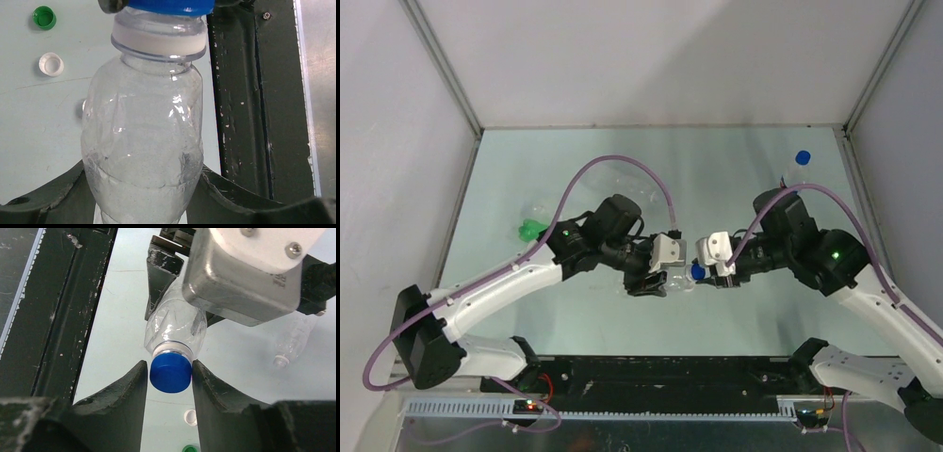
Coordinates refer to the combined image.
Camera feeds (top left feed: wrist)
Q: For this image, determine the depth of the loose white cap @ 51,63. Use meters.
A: approx. 0.323 m
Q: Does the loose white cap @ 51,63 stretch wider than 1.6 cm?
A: yes
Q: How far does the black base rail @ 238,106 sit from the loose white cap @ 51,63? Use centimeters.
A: approx. 26.9 cm
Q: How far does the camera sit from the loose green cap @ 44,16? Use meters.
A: approx. 0.327 m
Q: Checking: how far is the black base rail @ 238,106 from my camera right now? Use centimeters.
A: approx. 32.2 cm
